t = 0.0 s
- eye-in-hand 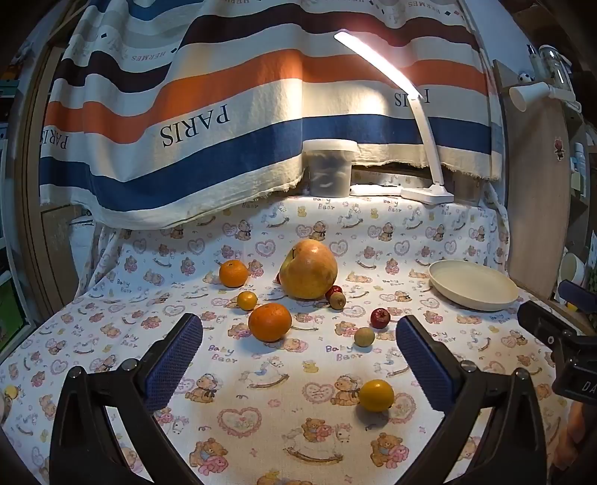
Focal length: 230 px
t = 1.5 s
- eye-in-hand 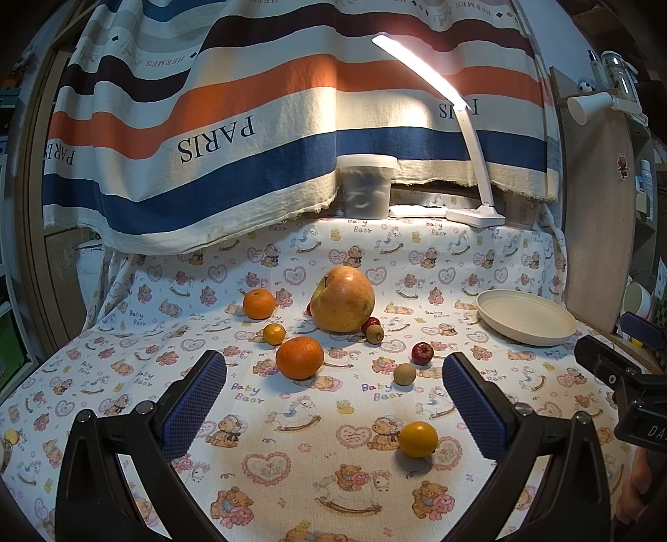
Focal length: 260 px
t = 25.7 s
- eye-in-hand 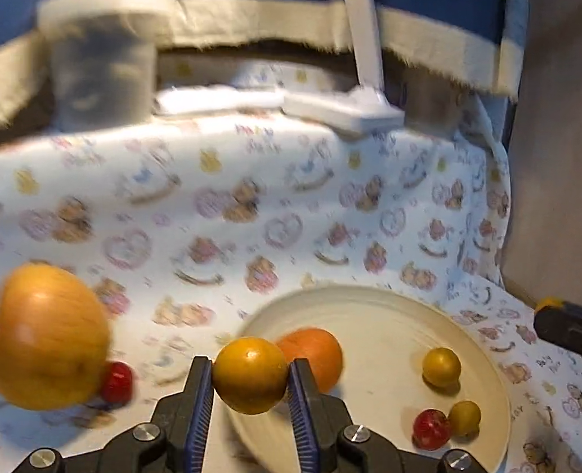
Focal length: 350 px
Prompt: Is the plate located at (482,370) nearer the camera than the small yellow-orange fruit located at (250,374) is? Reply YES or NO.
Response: NO.

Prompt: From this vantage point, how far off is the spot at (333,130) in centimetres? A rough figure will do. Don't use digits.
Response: Twenty-nine centimetres.

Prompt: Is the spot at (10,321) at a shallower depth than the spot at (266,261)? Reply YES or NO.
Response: YES.

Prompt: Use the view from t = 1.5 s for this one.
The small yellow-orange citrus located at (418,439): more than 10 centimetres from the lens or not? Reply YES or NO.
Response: YES.

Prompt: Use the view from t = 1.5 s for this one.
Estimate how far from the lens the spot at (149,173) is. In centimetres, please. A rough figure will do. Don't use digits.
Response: Thirty centimetres.

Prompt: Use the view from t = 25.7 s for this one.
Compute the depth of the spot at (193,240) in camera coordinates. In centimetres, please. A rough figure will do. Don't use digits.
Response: Twenty-seven centimetres.

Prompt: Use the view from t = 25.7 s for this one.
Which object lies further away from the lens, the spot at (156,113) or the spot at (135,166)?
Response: The spot at (156,113).

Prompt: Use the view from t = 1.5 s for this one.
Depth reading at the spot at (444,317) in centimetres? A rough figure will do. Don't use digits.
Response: Thirty-nine centimetres.

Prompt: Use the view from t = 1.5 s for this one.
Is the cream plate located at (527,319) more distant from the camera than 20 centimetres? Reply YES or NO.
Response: YES.

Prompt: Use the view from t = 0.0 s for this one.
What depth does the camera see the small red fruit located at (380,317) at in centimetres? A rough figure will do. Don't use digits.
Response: Twenty-six centimetres.

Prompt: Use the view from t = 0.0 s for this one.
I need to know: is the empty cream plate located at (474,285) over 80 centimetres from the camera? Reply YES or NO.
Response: NO.

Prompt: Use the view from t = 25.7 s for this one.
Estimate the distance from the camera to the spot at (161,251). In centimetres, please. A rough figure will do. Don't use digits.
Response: Twenty-six centimetres.

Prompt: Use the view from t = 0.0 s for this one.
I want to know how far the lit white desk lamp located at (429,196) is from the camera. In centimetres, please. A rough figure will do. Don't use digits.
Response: Thirty-nine centimetres.

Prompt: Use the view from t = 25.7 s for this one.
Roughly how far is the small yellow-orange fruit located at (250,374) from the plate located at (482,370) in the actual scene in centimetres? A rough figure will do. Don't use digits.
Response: Twenty centimetres.

